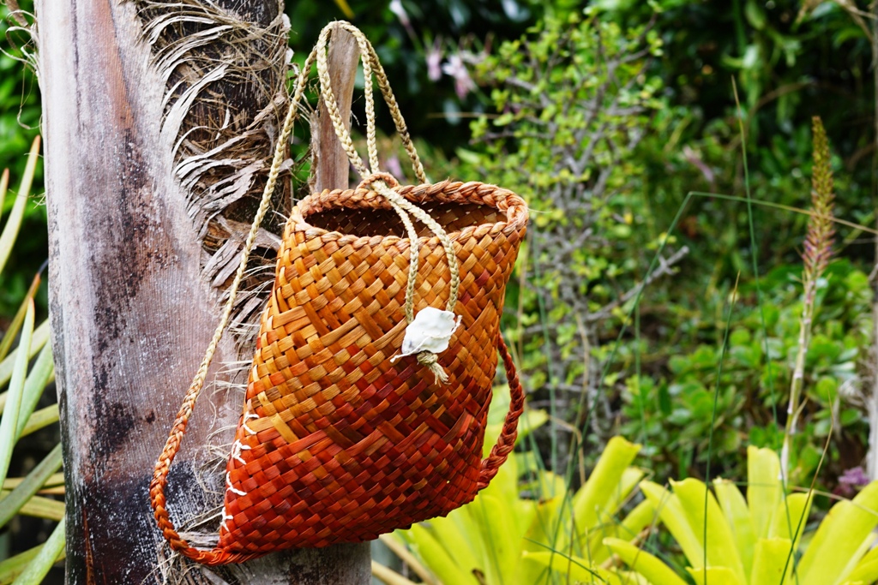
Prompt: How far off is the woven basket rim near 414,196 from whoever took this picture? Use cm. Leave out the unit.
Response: 110.0

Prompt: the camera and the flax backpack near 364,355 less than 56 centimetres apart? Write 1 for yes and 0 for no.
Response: 0

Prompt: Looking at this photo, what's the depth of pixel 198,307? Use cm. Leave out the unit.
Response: 111.3

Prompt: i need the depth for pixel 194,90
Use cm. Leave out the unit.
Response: 111.1

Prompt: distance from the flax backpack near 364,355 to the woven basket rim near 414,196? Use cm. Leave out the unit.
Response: 20.1

